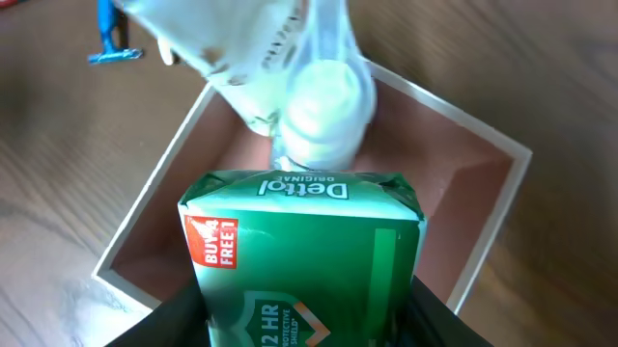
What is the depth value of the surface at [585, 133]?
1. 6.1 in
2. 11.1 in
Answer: 2
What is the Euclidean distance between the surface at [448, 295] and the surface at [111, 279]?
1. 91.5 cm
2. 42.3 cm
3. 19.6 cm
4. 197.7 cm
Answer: 3
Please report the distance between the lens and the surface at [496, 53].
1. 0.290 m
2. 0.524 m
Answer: 1
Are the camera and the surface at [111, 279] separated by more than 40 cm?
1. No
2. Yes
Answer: 1
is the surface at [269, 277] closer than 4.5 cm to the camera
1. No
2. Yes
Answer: 1
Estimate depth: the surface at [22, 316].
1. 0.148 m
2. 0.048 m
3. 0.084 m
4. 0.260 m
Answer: 4
